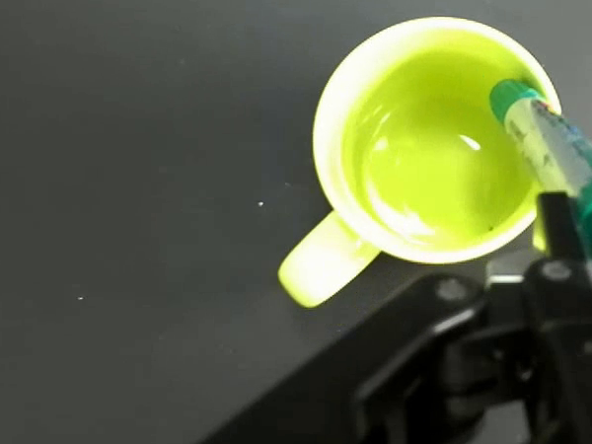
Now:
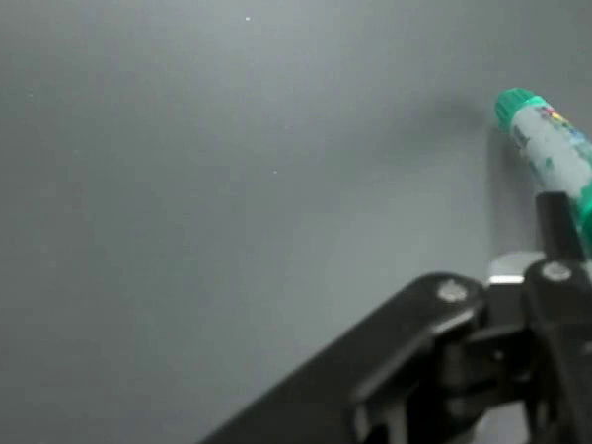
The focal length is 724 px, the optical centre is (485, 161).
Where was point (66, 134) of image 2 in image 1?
out of view
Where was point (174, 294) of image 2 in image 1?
out of view
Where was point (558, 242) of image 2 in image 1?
on the gripper
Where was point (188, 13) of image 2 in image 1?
out of view
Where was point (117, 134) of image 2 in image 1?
out of view
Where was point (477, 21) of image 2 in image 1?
out of view
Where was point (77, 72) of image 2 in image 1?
out of view
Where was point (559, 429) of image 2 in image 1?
on the gripper
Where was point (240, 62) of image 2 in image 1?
out of view
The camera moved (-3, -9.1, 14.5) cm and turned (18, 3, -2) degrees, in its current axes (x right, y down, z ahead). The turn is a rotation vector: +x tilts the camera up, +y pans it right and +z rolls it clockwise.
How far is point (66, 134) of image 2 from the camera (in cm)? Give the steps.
In image 1: out of view, so can't triangulate
Estimated depth ≈ 25.9 cm
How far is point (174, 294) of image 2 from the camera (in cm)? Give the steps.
In image 1: out of view, so can't triangulate
Estimated depth ≈ 23.9 cm
